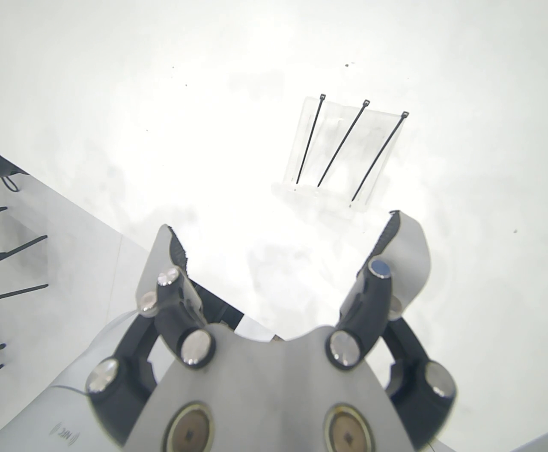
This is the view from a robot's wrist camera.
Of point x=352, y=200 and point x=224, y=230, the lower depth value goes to point x=352, y=200.
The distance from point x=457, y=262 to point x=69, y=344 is 326.6 cm.
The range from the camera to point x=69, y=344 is 195.4 cm.
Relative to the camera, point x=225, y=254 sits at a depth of 29.4 cm.
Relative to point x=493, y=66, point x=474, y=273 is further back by 5.1 cm.
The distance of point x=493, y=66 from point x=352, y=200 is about 16.7 cm.
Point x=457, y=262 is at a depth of 22.0 cm.
